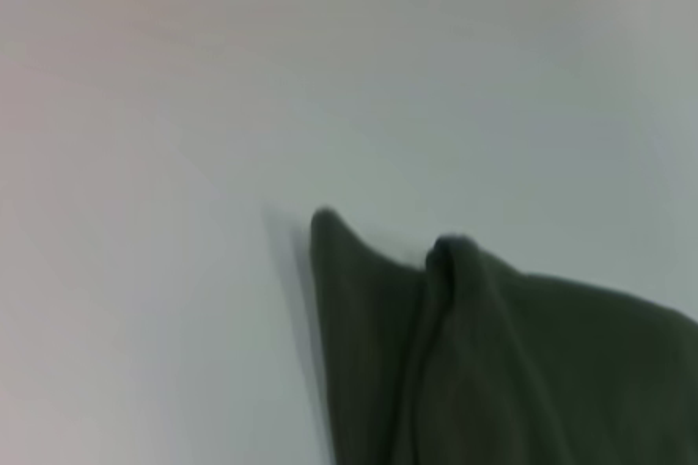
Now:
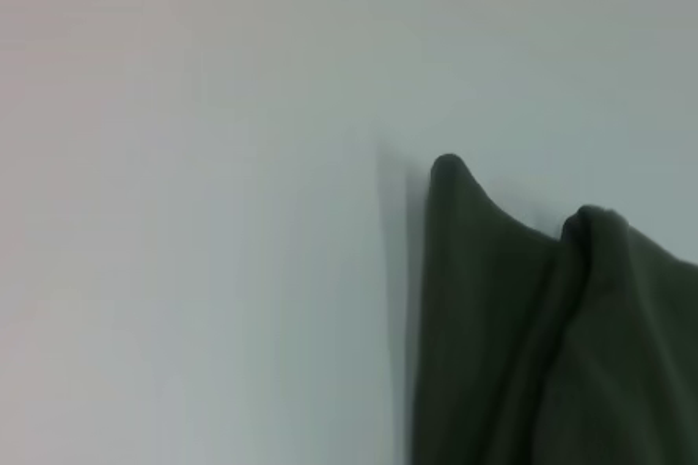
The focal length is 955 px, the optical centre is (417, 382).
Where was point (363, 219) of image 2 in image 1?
[260, 268]
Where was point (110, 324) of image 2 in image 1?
[63, 362]
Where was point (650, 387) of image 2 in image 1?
[516, 368]
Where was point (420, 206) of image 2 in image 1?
[306, 255]
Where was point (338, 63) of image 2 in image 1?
[219, 148]
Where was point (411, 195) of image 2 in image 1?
[296, 247]
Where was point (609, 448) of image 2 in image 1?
[490, 417]
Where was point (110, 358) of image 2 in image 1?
[67, 389]
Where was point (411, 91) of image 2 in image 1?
[283, 167]
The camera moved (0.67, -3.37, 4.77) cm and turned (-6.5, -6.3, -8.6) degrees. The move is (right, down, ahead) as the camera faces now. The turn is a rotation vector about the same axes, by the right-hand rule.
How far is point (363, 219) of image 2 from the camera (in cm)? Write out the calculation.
Match in image 1: (260, 268)
Lens distortion: small
Without the rotation = (260, 268) rotated by (6.5, 6.3, 8.6) degrees = (391, 144)
Shift in y = 144 - 219 = -75 px
Pixels from centre = 144 - 382 = -238 px
Depth = (focal length × move down - pixels from centre × move ahead) / shift = (955 × (-3.37) - (-238) × 4.77) / (-75) = (-3218.35 - (-1135.26)) / (-75) = -2083.09 / (-75) = 27.8 cm
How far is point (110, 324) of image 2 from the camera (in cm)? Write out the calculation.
Match in image 1: (63, 362)
Lens distortion: small
Without the rotation = (63, 362) rotated by (6.5, 6.3, 8.6) degrees = (189, 212)
Shift in y = 212 - 324 = -112 px
Pixels from centre = 212 - 382 = -170 px
Depth = (focal length × move down - pixels from centre × move ahead) / shift = (955 × (-3.37) - (-170) × 4.77) / (-112) = (-3218.35 - (-810.9)) / (-112) = -2407.45 / (-112) = 21.5 cm
